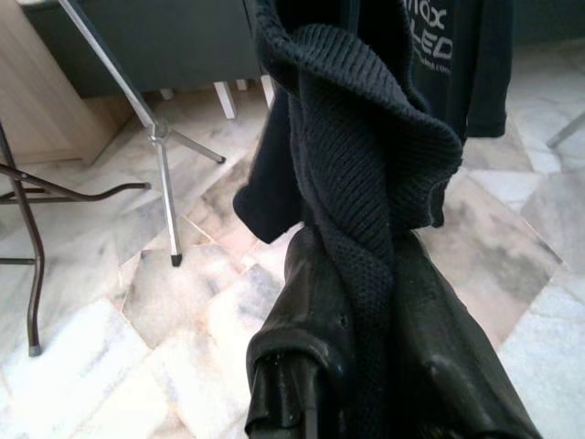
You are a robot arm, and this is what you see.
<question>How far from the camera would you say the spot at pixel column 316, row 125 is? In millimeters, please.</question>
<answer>64 millimetres, roughly.</answer>
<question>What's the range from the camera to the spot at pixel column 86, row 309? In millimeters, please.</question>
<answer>Maybe 1002 millimetres.</answer>
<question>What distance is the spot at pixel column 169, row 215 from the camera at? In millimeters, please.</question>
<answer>1027 millimetres, roughly.</answer>
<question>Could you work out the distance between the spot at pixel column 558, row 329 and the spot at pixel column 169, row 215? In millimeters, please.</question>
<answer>approx 963 millimetres</answer>
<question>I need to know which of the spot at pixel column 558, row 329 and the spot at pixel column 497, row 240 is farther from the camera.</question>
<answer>Looks like the spot at pixel column 497, row 240.</answer>
